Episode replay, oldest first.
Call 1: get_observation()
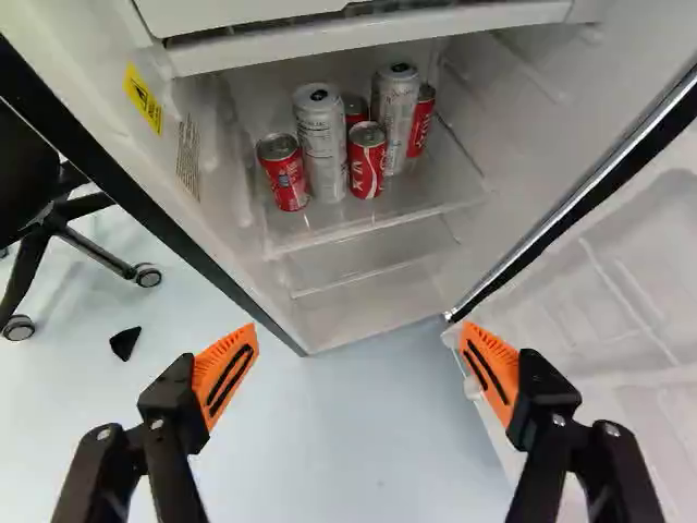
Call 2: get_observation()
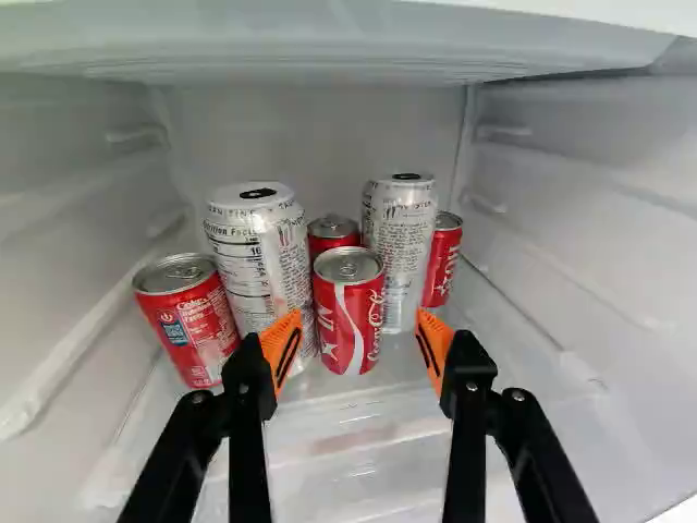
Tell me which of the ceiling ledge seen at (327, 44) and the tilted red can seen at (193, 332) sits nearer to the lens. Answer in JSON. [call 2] {"answer": "ceiling ledge"}
